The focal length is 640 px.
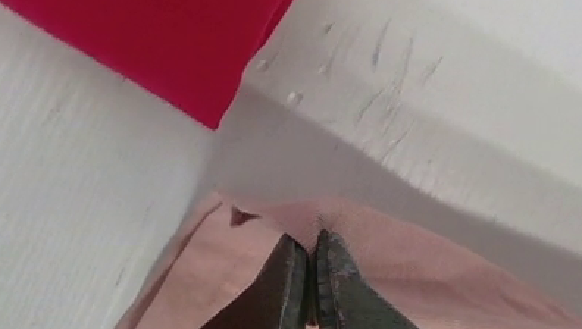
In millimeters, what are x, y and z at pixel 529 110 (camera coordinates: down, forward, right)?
(-20, 231, 88)

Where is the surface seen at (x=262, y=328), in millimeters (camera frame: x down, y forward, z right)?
(23, 86, -4)

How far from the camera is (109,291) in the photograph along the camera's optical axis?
0.739 ft

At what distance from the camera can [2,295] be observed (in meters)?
0.221

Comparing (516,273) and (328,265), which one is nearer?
(328,265)

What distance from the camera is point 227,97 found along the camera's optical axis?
19.5 centimetres

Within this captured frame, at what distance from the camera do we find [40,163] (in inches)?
8.51

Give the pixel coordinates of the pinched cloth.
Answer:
[384, 281]

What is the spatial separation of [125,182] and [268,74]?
0.062 m

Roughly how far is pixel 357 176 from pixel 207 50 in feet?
0.236

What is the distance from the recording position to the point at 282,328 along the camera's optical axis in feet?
0.285

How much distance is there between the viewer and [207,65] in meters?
0.193

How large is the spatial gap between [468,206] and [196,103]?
10.9 centimetres

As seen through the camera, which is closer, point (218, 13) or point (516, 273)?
point (218, 13)

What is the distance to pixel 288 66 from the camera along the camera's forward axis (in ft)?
0.721

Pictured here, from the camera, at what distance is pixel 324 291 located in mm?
104

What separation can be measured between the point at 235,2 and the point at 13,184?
98mm

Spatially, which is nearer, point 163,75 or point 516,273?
point 163,75
